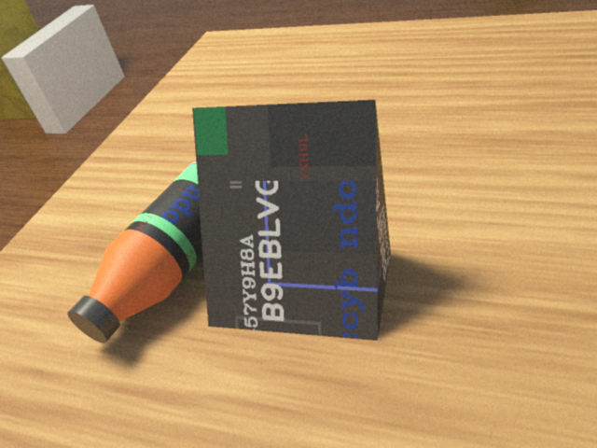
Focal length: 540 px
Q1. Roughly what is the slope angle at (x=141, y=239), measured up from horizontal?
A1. about 17°

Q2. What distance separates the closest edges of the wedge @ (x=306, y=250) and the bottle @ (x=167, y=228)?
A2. about 0.4in

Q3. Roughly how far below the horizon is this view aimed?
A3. about 41°

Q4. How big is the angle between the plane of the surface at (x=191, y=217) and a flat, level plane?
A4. about 50°

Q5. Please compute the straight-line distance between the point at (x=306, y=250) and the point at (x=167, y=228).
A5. about 3.9in

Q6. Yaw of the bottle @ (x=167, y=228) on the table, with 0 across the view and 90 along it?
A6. about 61°

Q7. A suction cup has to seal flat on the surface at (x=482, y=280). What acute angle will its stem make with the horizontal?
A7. about 90°

